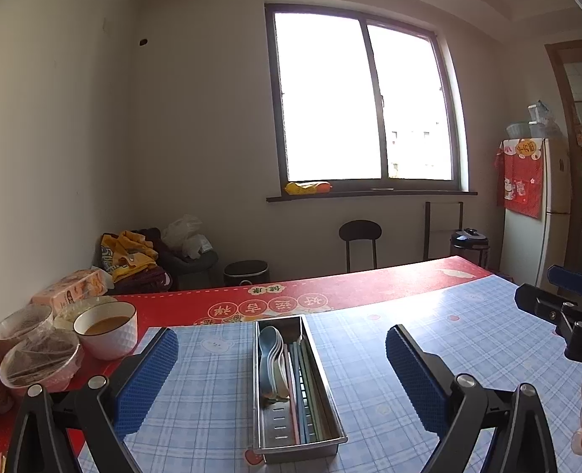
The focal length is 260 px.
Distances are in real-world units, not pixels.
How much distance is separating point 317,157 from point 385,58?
3.217 ft

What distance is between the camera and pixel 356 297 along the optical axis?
1.990 feet

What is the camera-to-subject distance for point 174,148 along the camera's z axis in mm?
1281

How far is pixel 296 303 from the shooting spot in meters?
0.60

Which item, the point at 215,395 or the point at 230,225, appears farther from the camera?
the point at 230,225

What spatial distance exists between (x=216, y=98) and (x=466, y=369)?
1.55 m

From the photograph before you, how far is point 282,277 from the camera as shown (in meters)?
1.48

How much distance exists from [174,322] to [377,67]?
6.254 feet

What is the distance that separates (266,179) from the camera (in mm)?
1387

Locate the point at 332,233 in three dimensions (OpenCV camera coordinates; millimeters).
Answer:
(239, -18, 1481)

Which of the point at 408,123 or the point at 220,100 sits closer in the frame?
the point at 220,100

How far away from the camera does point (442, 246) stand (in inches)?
63.76

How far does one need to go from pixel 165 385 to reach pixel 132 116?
1488 mm

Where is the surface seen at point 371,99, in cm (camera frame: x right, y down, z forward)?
(55.0, -93.0, 151.2)

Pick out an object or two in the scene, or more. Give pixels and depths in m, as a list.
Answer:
- table [207,436]: 0.237 m

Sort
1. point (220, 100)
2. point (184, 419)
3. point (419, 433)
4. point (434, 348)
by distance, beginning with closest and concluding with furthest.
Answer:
1. point (419, 433)
2. point (184, 419)
3. point (434, 348)
4. point (220, 100)

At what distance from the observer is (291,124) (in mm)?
1471

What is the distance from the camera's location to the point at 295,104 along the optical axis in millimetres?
1451
